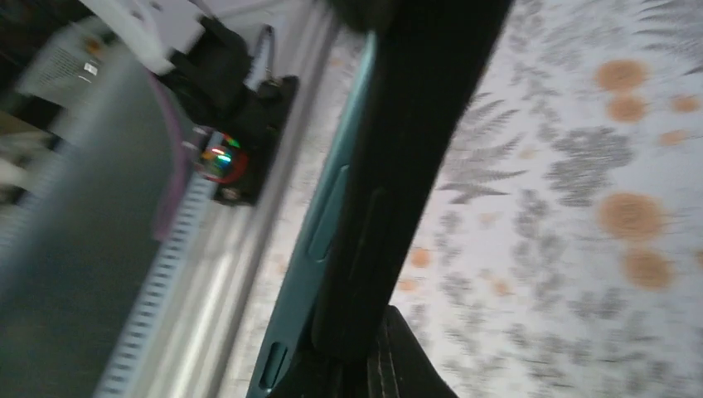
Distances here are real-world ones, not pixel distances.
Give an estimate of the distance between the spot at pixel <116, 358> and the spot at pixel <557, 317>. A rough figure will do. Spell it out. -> Forty-three centimetres.
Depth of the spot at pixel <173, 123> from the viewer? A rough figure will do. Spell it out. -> Fifty-six centimetres.
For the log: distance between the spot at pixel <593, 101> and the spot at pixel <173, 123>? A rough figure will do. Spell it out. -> Fifty-six centimetres.
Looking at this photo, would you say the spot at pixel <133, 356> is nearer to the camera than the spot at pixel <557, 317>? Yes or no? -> No.
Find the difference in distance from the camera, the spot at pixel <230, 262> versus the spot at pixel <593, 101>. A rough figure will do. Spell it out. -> Seven centimetres.
